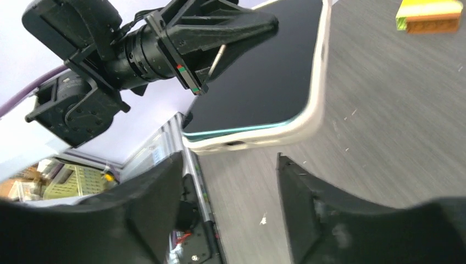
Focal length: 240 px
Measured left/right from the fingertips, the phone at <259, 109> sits 0.6 inches right.
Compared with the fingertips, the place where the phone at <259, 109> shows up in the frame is higher.
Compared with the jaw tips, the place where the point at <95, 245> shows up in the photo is lower.
